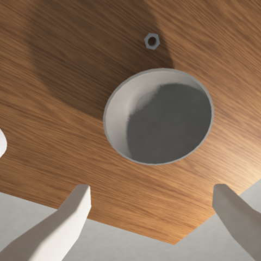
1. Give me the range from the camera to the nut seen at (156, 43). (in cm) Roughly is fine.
22 cm.
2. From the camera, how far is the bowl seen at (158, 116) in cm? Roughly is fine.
28 cm.
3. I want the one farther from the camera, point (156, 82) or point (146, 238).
Point (146, 238).
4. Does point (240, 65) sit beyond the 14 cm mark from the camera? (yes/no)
Yes.
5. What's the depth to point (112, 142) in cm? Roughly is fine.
25 cm.
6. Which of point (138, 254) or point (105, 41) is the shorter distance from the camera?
Point (105, 41).
